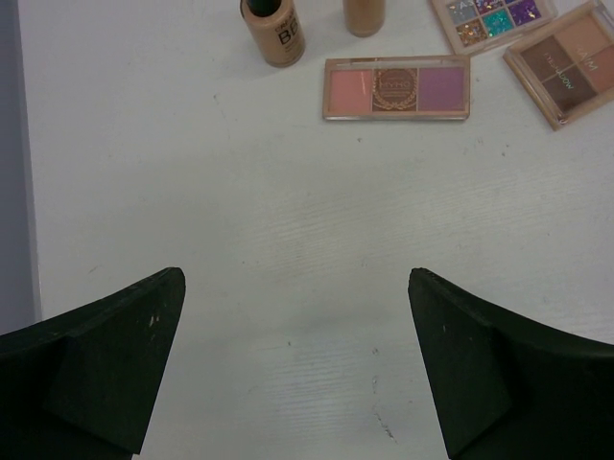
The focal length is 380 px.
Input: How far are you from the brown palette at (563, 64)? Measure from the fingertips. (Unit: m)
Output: Roughly 0.249 m.
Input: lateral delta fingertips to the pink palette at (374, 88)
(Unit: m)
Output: 0.054 m to the right.
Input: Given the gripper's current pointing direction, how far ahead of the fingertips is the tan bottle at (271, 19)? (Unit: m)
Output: Roughly 0.184 m.
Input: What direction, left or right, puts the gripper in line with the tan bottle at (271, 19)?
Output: Left.
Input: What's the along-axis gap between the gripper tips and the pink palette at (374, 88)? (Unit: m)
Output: Roughly 0.177 m.
